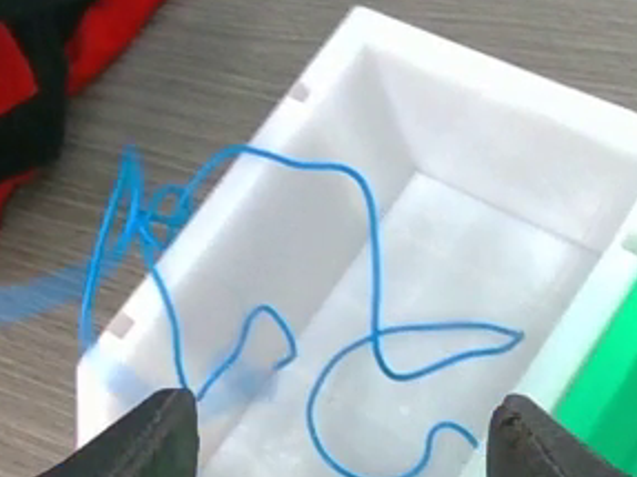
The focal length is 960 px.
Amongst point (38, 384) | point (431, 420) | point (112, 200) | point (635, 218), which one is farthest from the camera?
point (112, 200)

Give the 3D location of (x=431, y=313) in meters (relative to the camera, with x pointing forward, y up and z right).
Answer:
(0.331, -0.026, 0.039)

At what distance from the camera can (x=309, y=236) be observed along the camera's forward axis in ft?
1.045

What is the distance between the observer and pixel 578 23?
0.374 metres

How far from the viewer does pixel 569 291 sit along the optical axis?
0.319 metres

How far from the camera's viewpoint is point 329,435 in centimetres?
32.1

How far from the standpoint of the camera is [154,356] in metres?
0.281

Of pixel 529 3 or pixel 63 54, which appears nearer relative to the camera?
pixel 529 3

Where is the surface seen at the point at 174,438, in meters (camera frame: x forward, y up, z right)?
(0.129, -0.027, -0.019)

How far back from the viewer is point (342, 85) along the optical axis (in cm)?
29.8

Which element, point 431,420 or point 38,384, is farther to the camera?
point 38,384

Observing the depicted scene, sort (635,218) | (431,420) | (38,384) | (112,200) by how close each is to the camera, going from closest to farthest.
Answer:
(635,218) < (431,420) < (38,384) < (112,200)

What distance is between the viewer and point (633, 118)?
257 millimetres

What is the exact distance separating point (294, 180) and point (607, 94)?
0.435 feet

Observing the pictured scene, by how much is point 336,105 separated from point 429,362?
0.302 feet

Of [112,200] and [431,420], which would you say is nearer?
[431,420]

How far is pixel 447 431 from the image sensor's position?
310 mm

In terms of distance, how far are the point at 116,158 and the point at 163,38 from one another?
0.063 meters

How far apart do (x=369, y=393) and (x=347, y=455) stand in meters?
0.022

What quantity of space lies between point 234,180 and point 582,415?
124 millimetres

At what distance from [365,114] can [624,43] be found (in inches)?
4.61

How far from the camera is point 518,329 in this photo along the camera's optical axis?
318 millimetres

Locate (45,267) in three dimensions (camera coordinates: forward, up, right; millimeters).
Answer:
(397, -12, -111)
